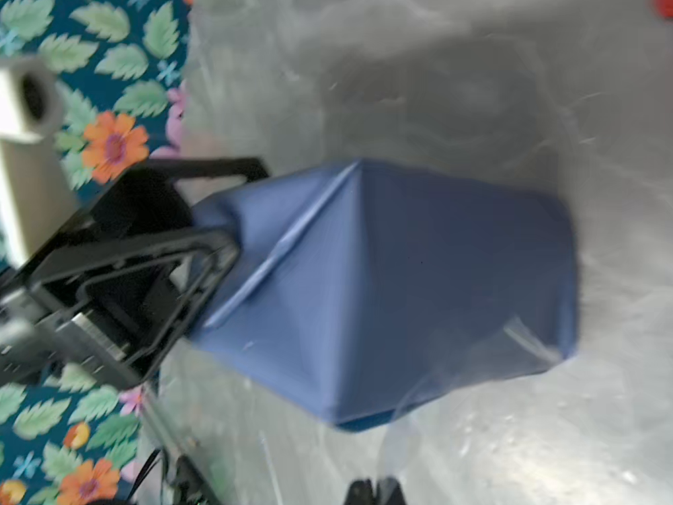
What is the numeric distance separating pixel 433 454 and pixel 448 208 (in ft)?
0.585

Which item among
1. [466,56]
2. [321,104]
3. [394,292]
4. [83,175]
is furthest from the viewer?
[83,175]

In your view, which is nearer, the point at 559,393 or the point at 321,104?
the point at 559,393

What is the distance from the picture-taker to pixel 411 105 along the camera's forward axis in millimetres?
303

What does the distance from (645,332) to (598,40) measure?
128mm

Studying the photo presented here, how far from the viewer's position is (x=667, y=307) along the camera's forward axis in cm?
17.8

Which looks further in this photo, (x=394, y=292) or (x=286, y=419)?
(x=286, y=419)

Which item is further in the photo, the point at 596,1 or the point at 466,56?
the point at 466,56

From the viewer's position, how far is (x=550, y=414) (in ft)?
0.714

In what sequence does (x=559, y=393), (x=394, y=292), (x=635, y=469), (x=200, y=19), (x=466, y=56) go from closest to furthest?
(x=394, y=292) → (x=635, y=469) → (x=559, y=393) → (x=466, y=56) → (x=200, y=19)

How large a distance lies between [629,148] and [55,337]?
0.271 metres

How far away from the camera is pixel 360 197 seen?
5.47 inches

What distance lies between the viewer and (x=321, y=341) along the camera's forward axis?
5.54 inches

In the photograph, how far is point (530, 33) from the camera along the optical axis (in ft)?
0.761

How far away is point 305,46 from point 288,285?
1.052ft

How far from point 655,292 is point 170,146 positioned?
2.426ft

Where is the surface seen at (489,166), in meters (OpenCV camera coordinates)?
(0.089, -0.046, 0.250)

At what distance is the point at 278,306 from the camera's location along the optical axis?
16.2 cm

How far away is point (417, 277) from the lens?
5.86 inches

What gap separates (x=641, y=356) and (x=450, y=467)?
0.129 m

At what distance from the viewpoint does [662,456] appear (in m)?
0.178

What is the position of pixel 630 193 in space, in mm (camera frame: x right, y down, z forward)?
(131, -24, 190)

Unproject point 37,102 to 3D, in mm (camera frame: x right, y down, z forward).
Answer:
(-134, -64, 214)
